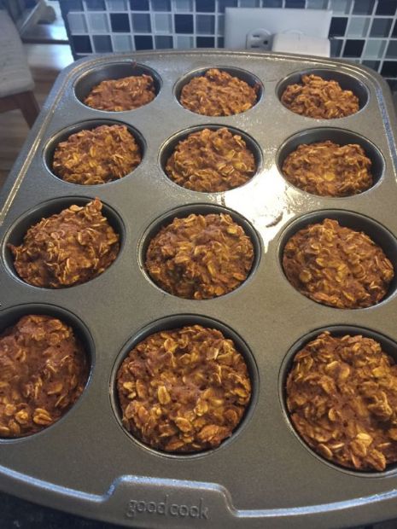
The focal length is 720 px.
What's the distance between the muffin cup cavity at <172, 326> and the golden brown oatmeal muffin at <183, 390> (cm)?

Just about 3.6 centimetres.

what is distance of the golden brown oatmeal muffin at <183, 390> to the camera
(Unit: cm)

The depth is 33.5 centimetres.

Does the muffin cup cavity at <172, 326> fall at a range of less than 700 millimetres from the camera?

Yep.

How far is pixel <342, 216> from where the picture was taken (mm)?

It's 395 millimetres away.

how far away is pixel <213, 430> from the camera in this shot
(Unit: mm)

320 millimetres.

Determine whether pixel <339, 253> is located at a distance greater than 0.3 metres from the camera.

Yep.

